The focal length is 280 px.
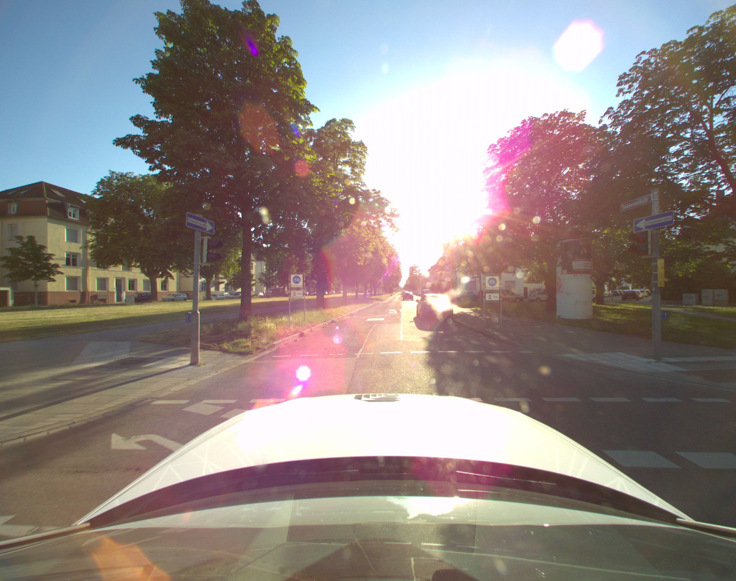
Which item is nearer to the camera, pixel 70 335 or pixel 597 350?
pixel 597 350

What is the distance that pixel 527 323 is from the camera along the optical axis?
1291cm

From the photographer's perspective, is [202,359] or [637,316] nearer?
[202,359]

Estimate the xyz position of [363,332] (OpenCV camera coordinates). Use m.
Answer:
(-0.40, 1.80, 11.57)

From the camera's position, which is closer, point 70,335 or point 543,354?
point 543,354

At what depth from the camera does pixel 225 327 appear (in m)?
9.63

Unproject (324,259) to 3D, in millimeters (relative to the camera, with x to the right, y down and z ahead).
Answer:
(-4163, -2493, 23420)

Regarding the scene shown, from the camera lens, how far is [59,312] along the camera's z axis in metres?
22.2

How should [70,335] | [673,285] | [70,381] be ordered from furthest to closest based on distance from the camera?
[673,285] > [70,335] > [70,381]

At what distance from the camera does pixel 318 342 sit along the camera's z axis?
365 inches

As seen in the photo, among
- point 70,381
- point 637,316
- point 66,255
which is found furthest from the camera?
point 66,255

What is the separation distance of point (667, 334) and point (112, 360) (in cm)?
1577

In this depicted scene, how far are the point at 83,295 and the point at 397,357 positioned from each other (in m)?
52.8

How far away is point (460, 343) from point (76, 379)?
894cm

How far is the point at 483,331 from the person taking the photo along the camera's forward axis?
35.1 ft

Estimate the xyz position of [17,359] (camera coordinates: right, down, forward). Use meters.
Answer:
(-8.45, 1.66, 6.55)

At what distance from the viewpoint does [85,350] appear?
758 centimetres

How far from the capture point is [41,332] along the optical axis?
10971mm

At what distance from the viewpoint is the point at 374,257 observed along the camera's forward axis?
40668 millimetres

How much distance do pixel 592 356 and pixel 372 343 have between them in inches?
225

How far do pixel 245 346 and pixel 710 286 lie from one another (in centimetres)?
3883

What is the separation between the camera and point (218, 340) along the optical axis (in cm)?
874

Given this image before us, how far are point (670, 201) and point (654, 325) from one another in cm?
537
